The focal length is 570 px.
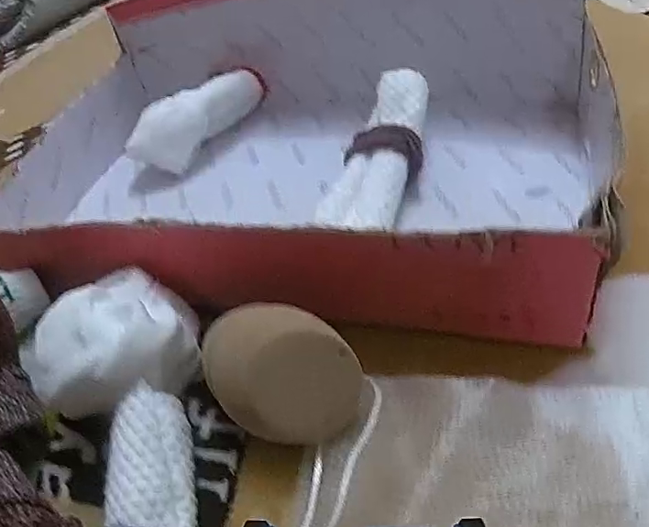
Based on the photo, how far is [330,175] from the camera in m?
0.272

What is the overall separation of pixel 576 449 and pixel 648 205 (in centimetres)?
13.4

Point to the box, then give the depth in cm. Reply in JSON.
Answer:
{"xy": [294, 276], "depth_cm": 19.2}

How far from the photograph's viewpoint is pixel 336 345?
0.163 metres

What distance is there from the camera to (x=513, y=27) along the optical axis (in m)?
0.258

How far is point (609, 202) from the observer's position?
0.505 ft

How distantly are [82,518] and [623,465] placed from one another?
183mm

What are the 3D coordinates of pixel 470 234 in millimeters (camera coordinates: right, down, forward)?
(41, -9, 157)

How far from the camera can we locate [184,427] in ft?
0.552

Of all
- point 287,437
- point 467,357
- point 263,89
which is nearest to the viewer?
point 287,437

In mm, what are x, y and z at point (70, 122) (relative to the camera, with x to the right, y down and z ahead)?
(-149, -90, 305)

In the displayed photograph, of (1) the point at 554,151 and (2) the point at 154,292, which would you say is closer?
(2) the point at 154,292

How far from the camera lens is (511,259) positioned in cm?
15.9

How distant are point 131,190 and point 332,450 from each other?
0.685 ft

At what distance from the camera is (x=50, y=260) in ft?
0.771

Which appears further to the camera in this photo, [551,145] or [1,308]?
[551,145]

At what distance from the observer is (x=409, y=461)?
158mm

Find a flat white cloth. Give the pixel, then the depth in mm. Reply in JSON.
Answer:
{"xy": [505, 473], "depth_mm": 148}

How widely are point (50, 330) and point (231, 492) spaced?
8.3 cm
